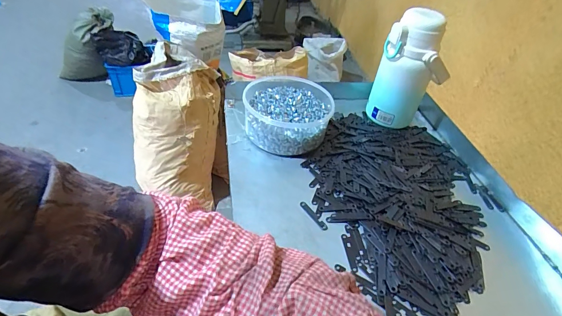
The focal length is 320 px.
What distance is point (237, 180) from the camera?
1.563 feet

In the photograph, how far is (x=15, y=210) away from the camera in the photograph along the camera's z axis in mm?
197

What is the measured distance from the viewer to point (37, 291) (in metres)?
0.235

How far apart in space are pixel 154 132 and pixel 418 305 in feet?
3.510

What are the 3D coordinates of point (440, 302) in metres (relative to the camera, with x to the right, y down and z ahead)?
(0.177, 0.160, 0.356)

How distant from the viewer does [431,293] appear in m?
0.361

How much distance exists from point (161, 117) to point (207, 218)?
95.6 cm

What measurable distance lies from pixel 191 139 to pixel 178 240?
1.008 m

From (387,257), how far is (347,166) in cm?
16.4

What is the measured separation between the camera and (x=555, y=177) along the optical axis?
1.142 metres

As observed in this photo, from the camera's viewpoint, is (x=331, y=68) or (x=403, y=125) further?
(x=331, y=68)

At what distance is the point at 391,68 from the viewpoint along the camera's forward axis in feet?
1.817

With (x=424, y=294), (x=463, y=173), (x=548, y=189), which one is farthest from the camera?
(x=548, y=189)

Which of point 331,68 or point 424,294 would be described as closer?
point 424,294

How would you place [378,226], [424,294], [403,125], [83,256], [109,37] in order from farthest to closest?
1. [109,37]
2. [403,125]
3. [378,226]
4. [424,294]
5. [83,256]

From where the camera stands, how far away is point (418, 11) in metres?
0.504

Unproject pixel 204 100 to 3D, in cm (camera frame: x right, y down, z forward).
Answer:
(-29.6, -22.1, 123.6)

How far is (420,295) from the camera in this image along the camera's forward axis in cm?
35.8

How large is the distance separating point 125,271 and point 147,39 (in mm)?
2227

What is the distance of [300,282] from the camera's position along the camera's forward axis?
0.824ft

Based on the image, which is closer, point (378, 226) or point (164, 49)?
point (378, 226)

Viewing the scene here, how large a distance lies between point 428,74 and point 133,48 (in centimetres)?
182.7

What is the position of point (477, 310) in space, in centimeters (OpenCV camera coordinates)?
(21.9, 17.0, 35.8)
